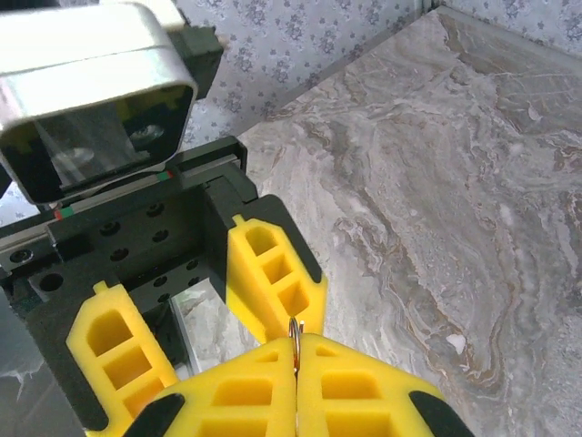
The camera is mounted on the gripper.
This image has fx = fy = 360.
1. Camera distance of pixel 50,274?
about 11.0 cm
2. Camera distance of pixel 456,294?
about 42.2 cm
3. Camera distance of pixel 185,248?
about 15.9 cm
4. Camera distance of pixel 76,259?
about 11.3 cm
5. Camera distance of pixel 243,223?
about 13.3 cm
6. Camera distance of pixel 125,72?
about 7.6 cm
